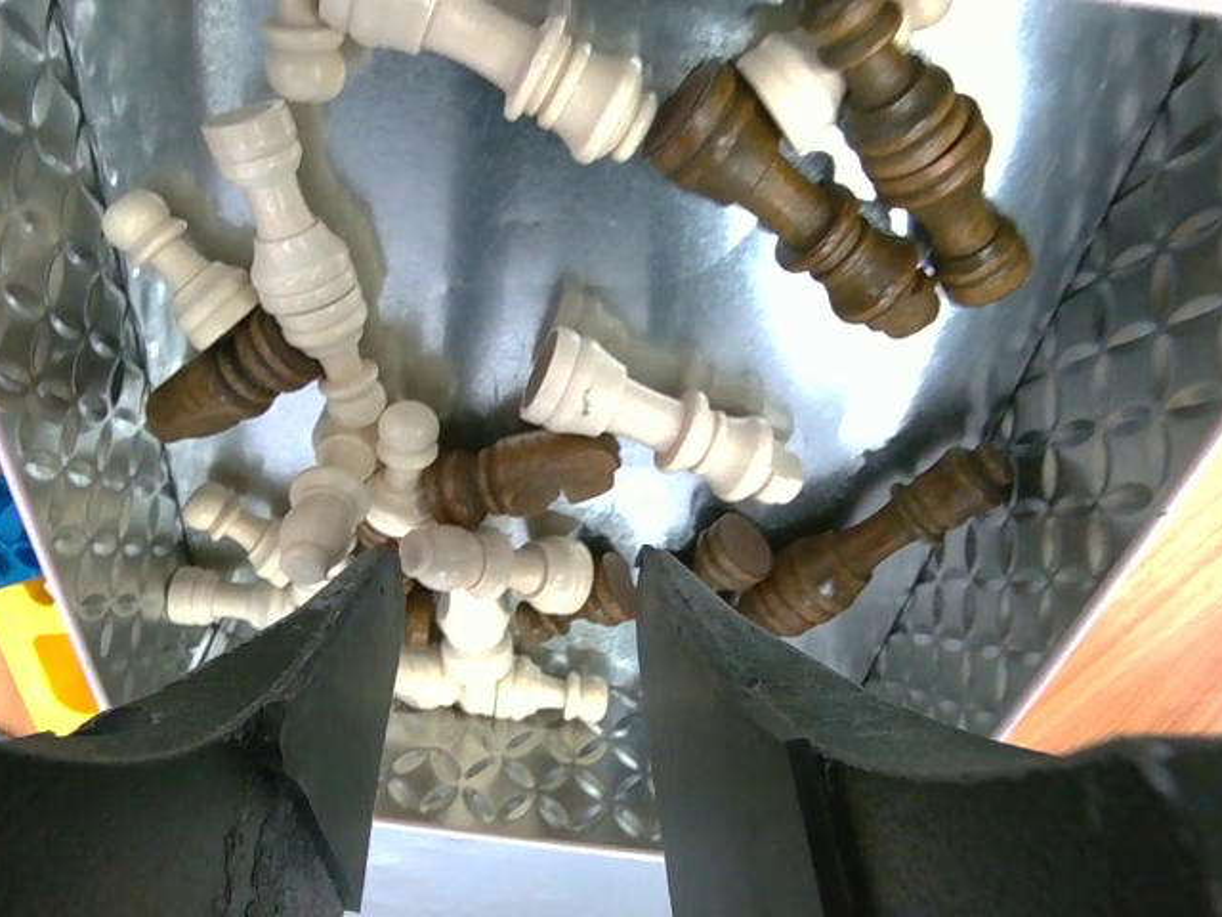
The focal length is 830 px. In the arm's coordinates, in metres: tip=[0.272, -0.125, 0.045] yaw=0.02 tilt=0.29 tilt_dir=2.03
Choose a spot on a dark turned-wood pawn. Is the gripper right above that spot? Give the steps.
Dark turned-wood pawn: at (716, 138)
Where the gripper would land: (528, 514)
Gap right in the image ≈ 0.025 m
Gap up in the image ≈ 0.072 m
Image right, in the arm's axes = (cos(yaw), sin(yaw)) = (cos(0.02), sin(0.02)) = (1.000, 0.020)
Image up, in the arm's axes = (-sin(yaw), cos(yaw)) = (-0.020, 1.000)
Move = gap right · image right + gap up · image up = 0.025 · (1.000, 0.020) + 0.072 · (-0.020, 1.000) = (0.024, 0.072) m
New position = tip + move = (0.272, -0.125) + (0.024, 0.072) = (0.296, -0.053) m
Distance to move = √(0.024² + 0.072²) = 0.076 m
Lined up (within 0.02 m)? 0.076 ≥ 0.02, so no
